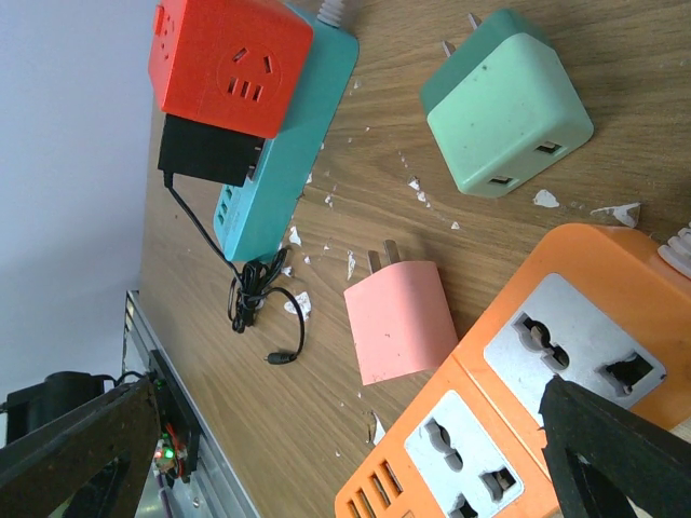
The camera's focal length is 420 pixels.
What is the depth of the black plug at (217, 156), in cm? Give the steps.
Real size ≈ 5.1 cm
Endpoints: (161, 142), (254, 166)
Size in the image = √((254 - 161)² + (166 - 142)²) = 96 px
Depth = focal length × real size / size in the image = 420 × 5.1 / 96 = 22.3 cm
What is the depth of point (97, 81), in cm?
62.8
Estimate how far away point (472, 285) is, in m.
0.165
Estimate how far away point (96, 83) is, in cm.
62.8
